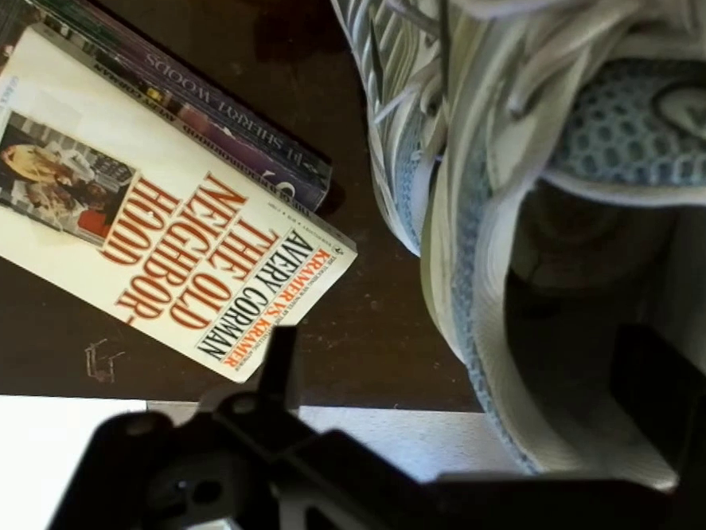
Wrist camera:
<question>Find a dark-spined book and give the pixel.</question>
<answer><220, 108></answer>
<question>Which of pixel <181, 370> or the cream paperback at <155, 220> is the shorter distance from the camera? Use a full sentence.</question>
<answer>For pixel <181, 370> versus the cream paperback at <155, 220>, closer to the camera is the cream paperback at <155, 220>.</answer>
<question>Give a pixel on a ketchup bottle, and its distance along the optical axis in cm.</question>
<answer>I can't see the ketchup bottle here.</answer>
